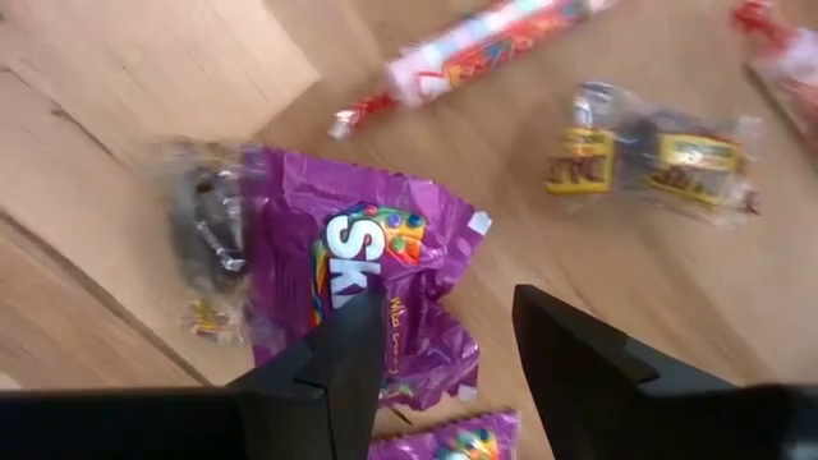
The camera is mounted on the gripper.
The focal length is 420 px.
Q: Say whether the purple candy packet at (x=355, y=228) is left of the gripper. (Y/N)
A: Y.
